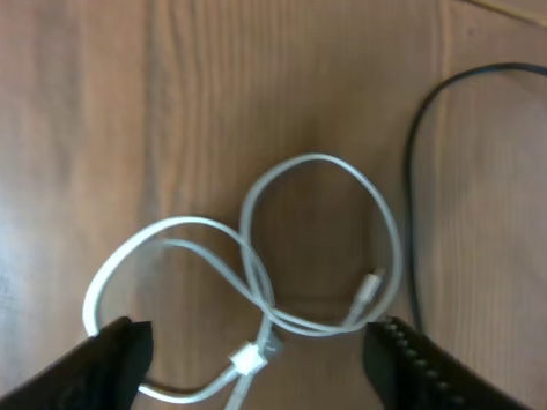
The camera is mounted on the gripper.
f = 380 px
- Which is further off, the spot at pixel <34, 321> or the spot at pixel <359, 322>?
- the spot at pixel <359, 322>
- Which is further off, the spot at pixel <372, 42> or the spot at pixel <59, 395>?
- the spot at pixel <372, 42>
- How far away does the spot at pixel <367, 61> sit from the point where this was shot? Roughly is fine.
- 24 cm
- Depth estimate for the spot at pixel <412, 69>, please. Roughly is fine.
- 26 cm
